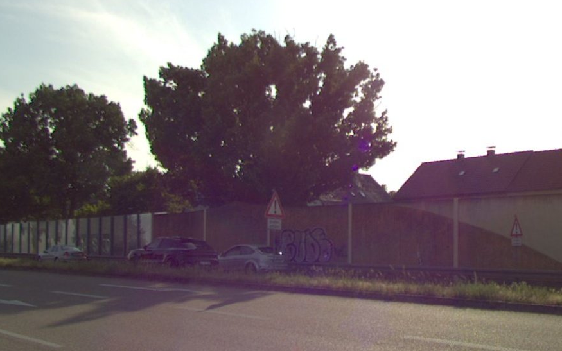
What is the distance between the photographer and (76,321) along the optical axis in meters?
12.0

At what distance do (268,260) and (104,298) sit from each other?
10.9 m

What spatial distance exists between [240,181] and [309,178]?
434 centimetres

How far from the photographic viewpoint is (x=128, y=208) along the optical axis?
53959 millimetres

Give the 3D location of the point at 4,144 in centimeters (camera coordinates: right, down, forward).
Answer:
(-2751, -287, 6660)

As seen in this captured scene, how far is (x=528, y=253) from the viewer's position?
942 inches

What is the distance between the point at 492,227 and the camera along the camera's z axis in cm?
2520

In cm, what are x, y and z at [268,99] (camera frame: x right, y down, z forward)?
(-74, -496, 4366)

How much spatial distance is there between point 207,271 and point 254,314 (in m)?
11.8

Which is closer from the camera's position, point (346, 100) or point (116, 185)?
point (346, 100)

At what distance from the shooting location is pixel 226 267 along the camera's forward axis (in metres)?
24.2

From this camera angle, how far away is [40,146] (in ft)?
216

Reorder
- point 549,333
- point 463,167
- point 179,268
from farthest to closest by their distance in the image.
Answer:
point 463,167 → point 179,268 → point 549,333

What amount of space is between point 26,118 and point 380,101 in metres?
37.4

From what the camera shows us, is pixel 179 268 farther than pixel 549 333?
Yes

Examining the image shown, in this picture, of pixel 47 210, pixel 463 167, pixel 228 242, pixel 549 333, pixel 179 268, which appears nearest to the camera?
pixel 549 333

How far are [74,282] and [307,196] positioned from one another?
2079 cm

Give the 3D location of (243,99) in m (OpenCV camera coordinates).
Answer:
(-2.24, -4.55, 40.07)

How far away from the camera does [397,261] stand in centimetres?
2850

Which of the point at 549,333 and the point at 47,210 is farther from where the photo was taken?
the point at 47,210

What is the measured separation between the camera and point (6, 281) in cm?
2558

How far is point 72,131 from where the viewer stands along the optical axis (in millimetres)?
65106

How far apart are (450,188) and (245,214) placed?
73.7ft
